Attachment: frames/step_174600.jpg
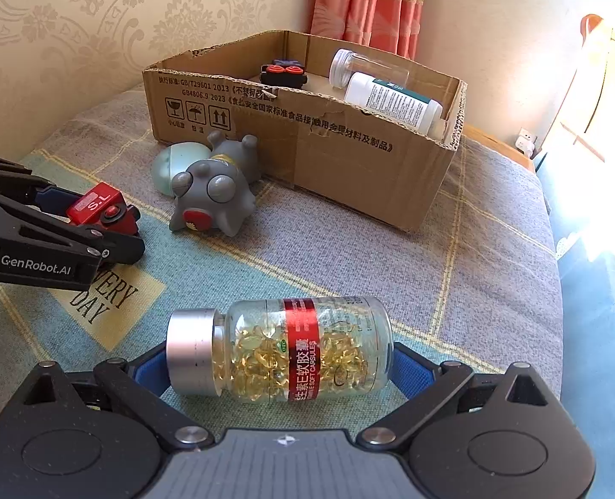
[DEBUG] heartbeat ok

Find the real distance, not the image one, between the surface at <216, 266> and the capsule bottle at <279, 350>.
About 0.098 m.
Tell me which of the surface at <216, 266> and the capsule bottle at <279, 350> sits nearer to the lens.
The capsule bottle at <279, 350>.
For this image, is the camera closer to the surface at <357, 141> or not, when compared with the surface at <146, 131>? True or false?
True.
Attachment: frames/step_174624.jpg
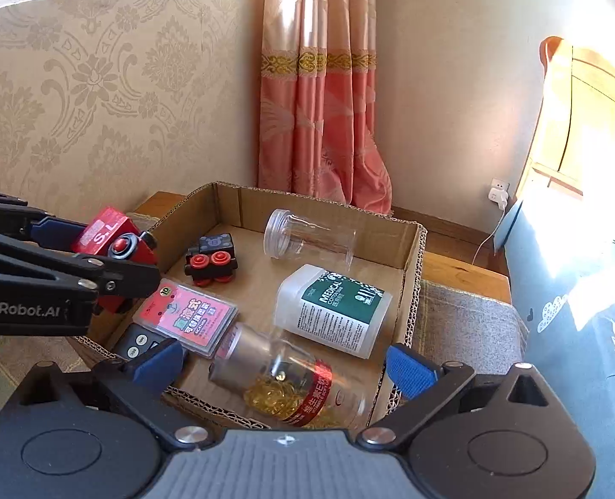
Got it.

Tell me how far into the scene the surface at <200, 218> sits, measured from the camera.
About 0.365 m.
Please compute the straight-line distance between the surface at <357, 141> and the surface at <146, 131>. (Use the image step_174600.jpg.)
About 0.225 m.
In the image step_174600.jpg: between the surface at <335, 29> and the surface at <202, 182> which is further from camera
The surface at <335, 29>.
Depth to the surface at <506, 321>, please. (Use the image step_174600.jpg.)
About 0.190 m.
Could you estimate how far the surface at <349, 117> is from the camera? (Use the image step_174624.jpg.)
About 0.924 m.
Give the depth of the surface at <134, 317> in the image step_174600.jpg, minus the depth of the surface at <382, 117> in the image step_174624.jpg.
-1.062 m.
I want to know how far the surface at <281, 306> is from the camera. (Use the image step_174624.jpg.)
About 0.248 m.
